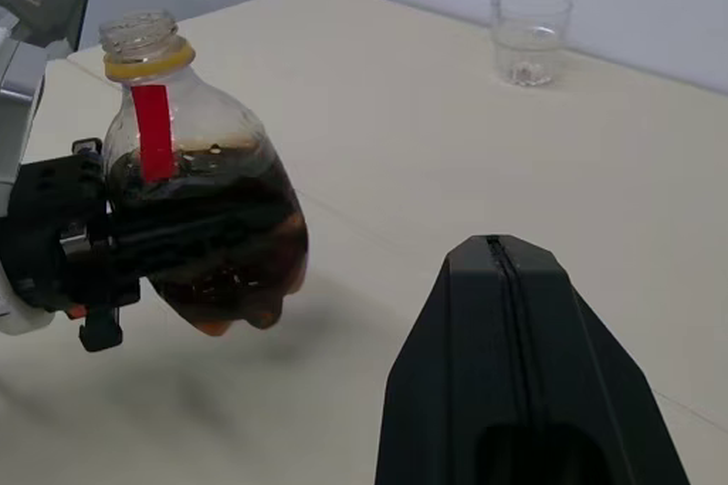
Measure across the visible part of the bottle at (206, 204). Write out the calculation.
Physical size ≈ 15.0 cm
Opposite edges: (114, 21), (267, 326)
Size in pixels = √((267 − 114)² + (326 − 21)²) = 341 px
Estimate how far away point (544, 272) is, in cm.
7.6
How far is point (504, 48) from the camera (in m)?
0.559
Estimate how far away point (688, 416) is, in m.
0.283
